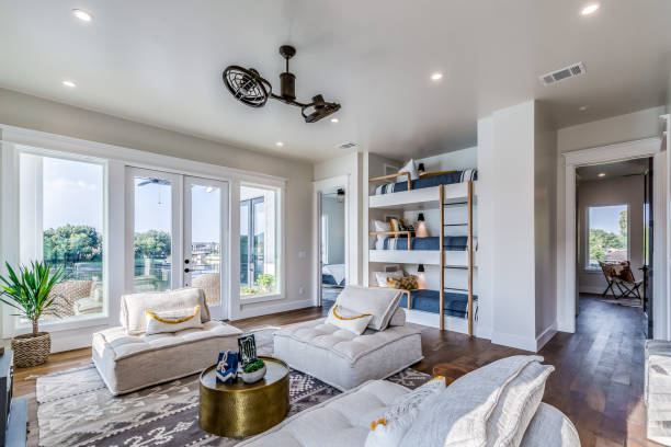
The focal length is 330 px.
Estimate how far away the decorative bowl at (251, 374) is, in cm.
214.3
